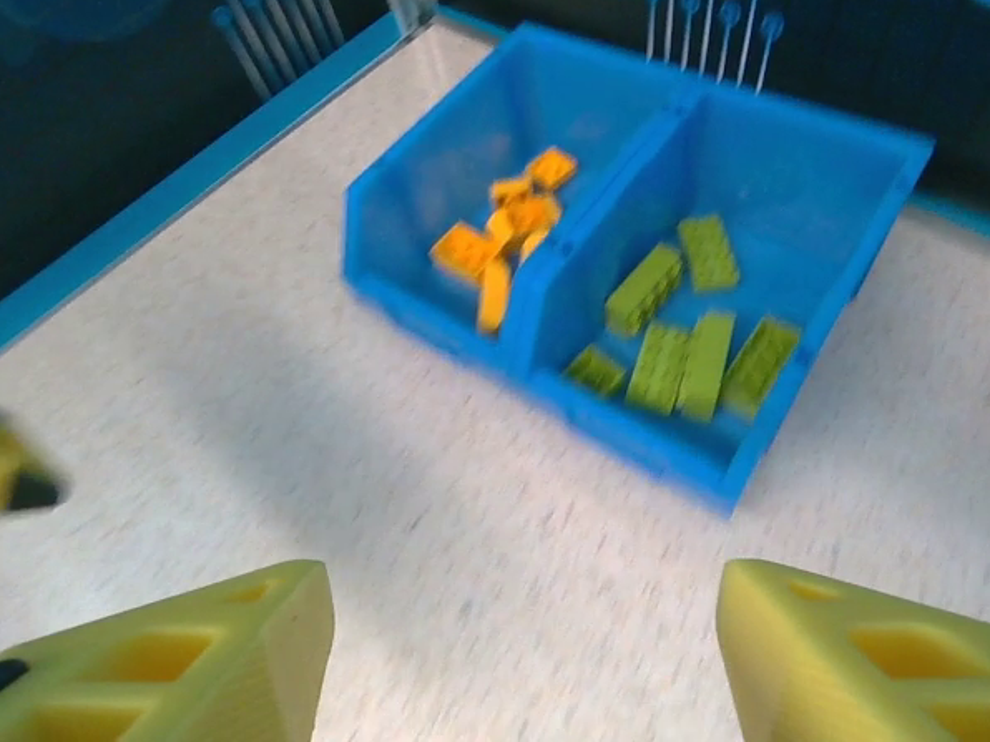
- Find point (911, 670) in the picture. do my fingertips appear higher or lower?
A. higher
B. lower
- A
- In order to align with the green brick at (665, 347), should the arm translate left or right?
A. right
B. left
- A
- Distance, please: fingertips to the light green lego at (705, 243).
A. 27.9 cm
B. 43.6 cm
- B
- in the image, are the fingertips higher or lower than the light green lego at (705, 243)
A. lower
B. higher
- A
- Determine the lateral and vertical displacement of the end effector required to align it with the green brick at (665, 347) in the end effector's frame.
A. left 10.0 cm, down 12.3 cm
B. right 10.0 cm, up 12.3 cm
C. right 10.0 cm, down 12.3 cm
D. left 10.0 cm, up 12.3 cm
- C
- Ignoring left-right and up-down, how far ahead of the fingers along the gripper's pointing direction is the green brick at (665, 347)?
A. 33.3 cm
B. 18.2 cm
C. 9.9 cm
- A
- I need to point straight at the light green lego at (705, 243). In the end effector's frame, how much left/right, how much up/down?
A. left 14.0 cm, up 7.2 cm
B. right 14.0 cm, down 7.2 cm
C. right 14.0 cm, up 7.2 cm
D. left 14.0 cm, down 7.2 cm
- B
